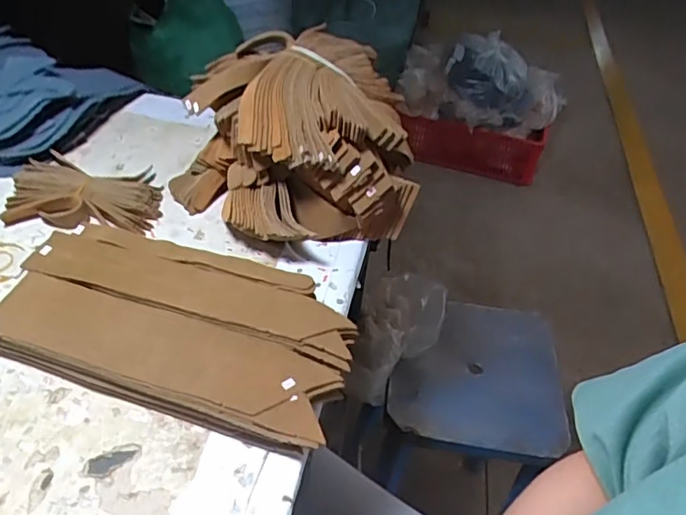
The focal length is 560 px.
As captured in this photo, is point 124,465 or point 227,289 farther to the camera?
point 227,289

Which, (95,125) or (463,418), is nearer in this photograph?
(95,125)

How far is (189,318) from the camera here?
1.275ft

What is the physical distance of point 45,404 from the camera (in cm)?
36.5

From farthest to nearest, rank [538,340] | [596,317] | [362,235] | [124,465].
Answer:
1. [596,317]
2. [538,340]
3. [362,235]
4. [124,465]

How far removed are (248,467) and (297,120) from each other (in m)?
0.263

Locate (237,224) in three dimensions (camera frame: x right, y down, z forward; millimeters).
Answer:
(-88, -27, 464)

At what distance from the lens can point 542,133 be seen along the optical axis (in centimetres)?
196.9

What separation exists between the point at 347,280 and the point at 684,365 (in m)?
0.247

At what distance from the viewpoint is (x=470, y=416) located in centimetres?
77.3

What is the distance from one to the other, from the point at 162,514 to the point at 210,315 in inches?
5.06

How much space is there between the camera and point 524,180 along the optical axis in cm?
200.1

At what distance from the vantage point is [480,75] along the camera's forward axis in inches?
70.81

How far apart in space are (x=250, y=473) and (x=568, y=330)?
1.316 m

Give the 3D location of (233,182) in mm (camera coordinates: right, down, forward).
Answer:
(-102, -70, 521)

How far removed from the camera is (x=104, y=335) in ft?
1.217

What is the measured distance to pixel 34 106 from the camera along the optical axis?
1.671ft

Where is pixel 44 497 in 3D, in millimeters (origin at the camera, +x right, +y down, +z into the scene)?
(-173, 139, 323)

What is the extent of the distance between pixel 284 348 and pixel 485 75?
165.6 cm

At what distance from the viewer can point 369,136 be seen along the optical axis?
46.2 centimetres

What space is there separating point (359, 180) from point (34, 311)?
25.9 centimetres

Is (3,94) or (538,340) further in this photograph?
(538,340)

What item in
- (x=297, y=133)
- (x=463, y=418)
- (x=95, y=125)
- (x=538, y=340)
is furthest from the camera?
(x=538, y=340)
